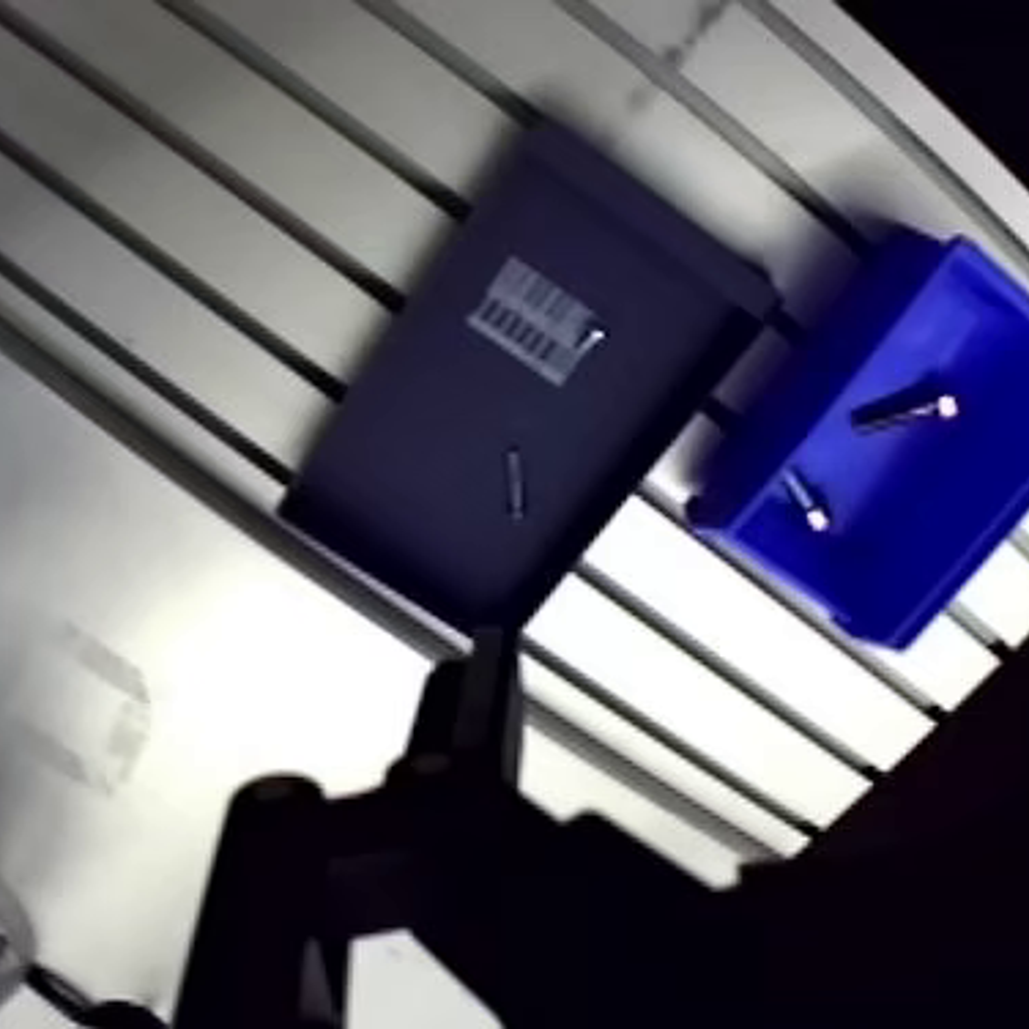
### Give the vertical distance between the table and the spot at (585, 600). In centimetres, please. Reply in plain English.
Measured up from the table, the spot at (585, 600) is at 0.0cm.

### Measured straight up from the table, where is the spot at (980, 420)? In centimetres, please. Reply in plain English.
Relative to the table, the height of the spot at (980, 420) is 2.3cm.

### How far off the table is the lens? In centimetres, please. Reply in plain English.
The camera is 45.8cm above the table.

